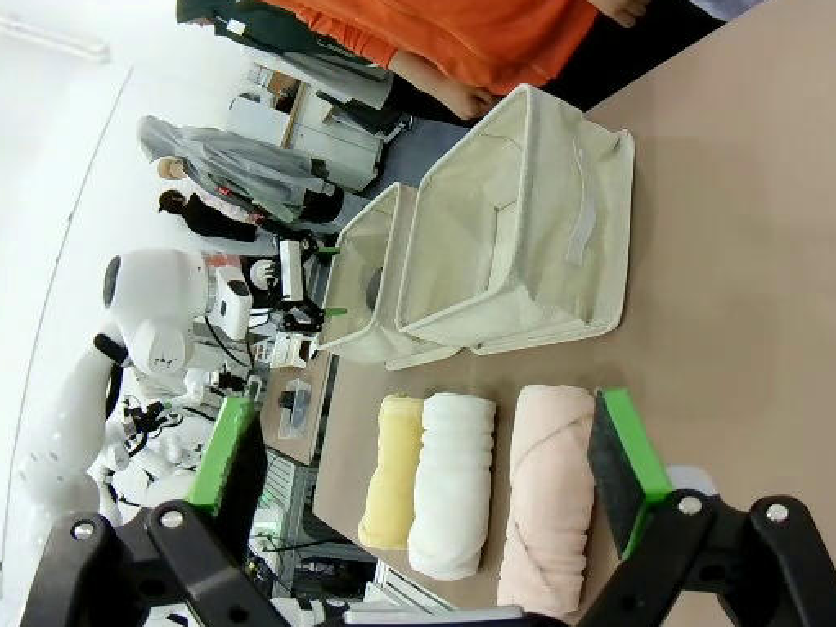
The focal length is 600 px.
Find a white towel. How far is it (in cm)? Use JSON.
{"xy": [453, 478], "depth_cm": 61.2}
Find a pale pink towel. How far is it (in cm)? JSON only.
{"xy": [552, 478], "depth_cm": 47.3}
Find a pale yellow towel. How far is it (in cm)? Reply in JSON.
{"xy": [388, 518], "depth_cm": 72.5}
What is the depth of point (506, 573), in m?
0.478
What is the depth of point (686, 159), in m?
0.516
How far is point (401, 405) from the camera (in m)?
0.786
